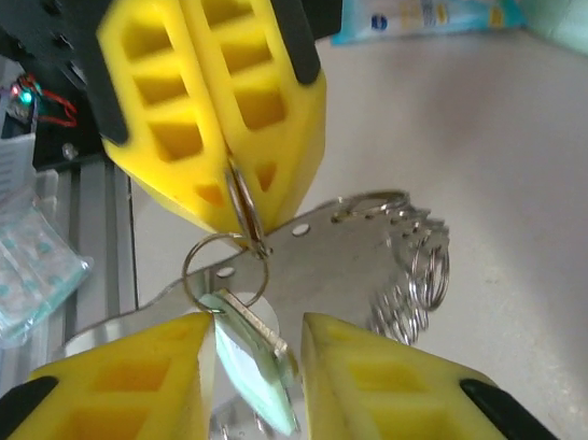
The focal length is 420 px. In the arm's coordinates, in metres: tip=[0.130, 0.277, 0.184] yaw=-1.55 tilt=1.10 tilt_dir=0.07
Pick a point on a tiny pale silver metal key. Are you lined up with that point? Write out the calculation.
Tiny pale silver metal key: pixel (253, 349)
Where the gripper would land if it went straight down: (259, 333)
Offset right in the picture ~ -0.001 m
Offset up in the picture ~ -0.003 m
Picture right, in the arm's axes = (cos(yaw), sin(yaw)) = (cos(-1.55), sin(-1.55)) = (0.021, -1.000)
Picture up, in the arm's axes = (-sin(yaw), cos(yaw)) = (1.000, 0.021)
Move = offset right * picture right + offset up * picture up = -0.001 * (0.021, -1.000) + (-0.003) * (1.000, 0.021) = (-0.003, 0.001) m
Target = tip + move = (0.130, 0.277) + (-0.003, 0.001) = (0.127, 0.278) m
Length of the move = sqrt((-0.003)**2 + 0.001**2) = 0.003 m
Lined up (within 0.02 m)? 0.003 < 0.02, so yes
